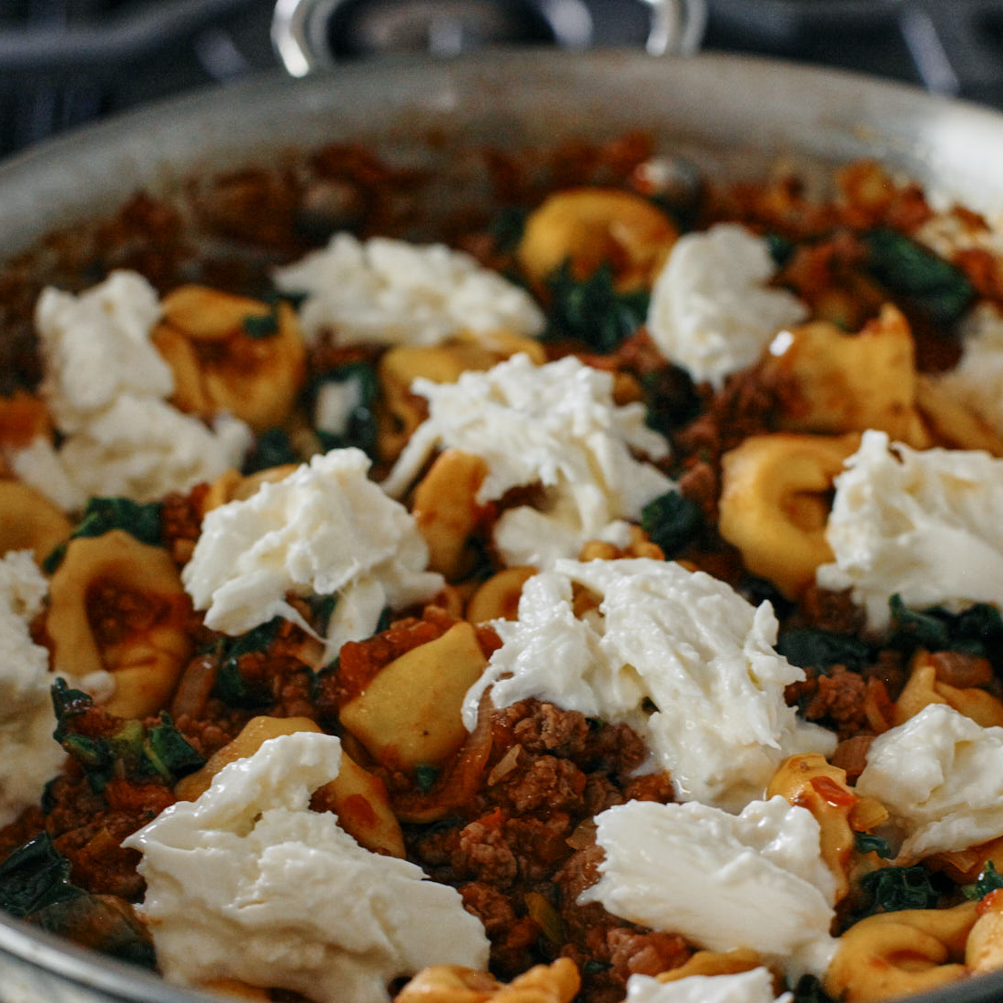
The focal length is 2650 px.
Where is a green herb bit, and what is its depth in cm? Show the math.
Position in the image: (918, 274)
Edge pixels: (863, 235), (967, 309)
Apparent span = √((967 - 863)² + (309 - 235)²) = 128 px
Real span ≈ 2.5 cm
Distance = focal length × real span / apparent span = 2650 × 2.5 / 128 = 51.8 cm
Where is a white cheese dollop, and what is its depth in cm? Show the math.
Position in the image: (292, 891)
Edge pixels: (143, 827), (482, 969)
Apparent span = √((482 - 143)² + (969 - 827)²) = 368 px
Real span ≈ 5.3 cm
Distance = focal length × real span / apparent span = 2650 × 5.3 / 368 = 38.2 cm
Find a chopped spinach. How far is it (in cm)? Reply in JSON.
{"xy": [950, 630], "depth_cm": 44.8}
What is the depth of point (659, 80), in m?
0.525
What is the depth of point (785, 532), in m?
0.447
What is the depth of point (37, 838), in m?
0.409
